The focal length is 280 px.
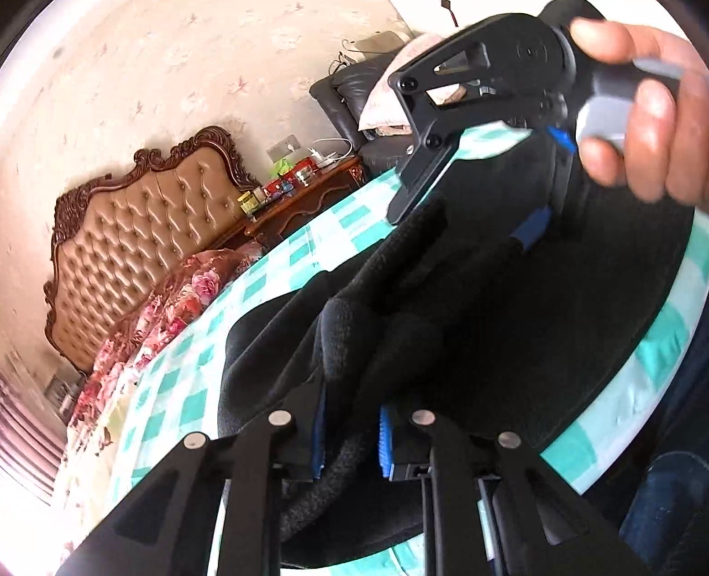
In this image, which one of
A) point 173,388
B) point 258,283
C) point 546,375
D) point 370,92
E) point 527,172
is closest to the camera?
point 546,375

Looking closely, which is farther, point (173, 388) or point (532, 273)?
point (173, 388)

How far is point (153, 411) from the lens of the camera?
378 millimetres

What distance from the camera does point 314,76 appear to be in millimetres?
1244

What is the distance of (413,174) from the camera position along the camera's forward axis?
129 mm

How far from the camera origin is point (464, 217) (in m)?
0.263

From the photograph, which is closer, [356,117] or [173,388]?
[173,388]

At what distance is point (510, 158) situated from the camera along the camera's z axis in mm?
290

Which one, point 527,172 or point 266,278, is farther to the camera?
point 266,278

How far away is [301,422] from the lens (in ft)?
0.245

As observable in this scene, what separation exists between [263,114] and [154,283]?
3.844 feet

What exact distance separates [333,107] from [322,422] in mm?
1435

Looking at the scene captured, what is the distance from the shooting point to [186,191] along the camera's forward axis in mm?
1254

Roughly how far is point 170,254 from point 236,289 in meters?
1.146

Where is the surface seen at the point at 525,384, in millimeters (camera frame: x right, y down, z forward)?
(90, 50, 122)

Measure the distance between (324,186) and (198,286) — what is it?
66.2cm

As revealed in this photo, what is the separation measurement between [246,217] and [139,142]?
0.874 metres

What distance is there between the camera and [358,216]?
48.6cm

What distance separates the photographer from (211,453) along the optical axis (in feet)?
0.196

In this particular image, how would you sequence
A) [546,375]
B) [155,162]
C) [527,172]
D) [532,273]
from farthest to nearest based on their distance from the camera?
[155,162] → [527,172] → [532,273] → [546,375]

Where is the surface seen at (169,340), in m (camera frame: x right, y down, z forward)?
(-0.573, 0.160, 0.723)

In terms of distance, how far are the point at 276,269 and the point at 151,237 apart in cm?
130.1

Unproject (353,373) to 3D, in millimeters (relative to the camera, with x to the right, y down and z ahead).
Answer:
(-1, 31, 98)
